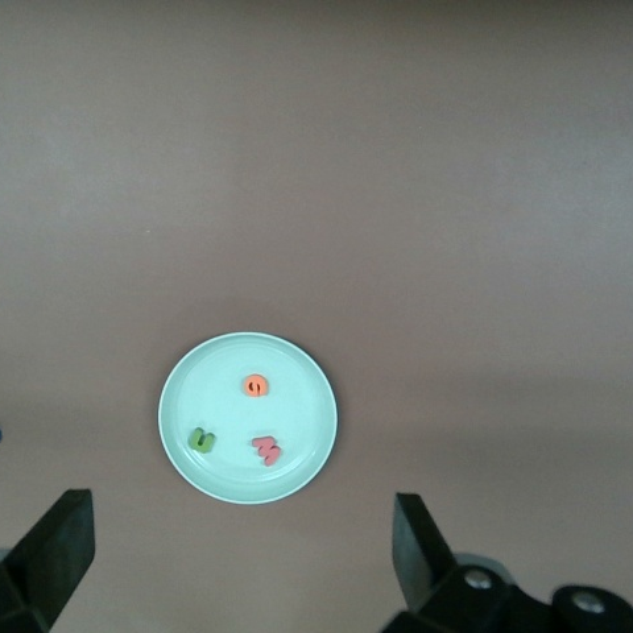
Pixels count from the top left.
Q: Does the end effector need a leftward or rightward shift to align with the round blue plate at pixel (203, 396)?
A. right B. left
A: B
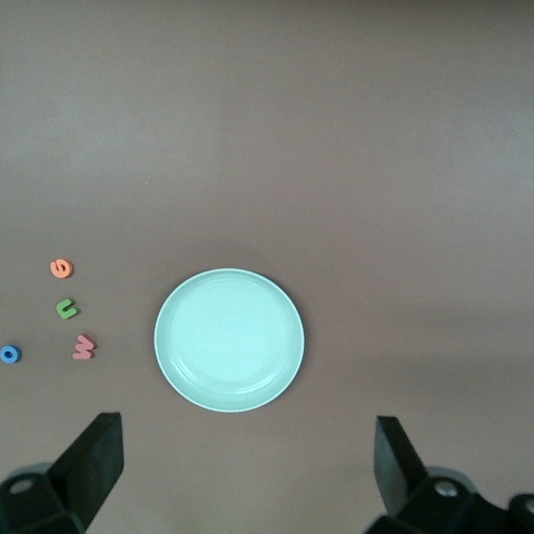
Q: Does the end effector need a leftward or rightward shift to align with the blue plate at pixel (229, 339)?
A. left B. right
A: A
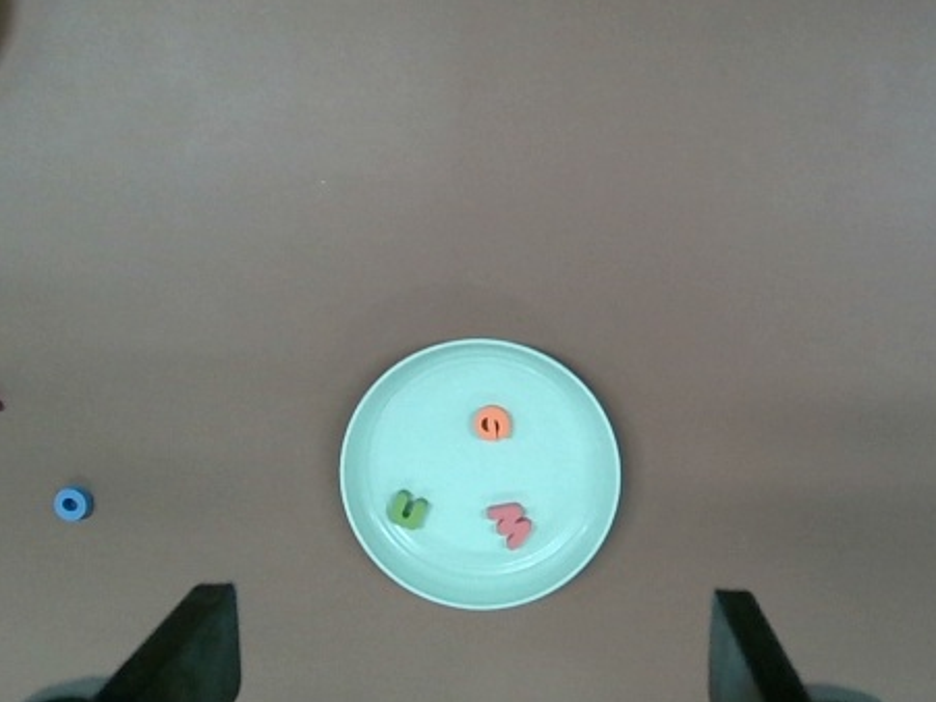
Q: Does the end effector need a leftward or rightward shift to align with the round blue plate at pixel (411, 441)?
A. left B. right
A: A
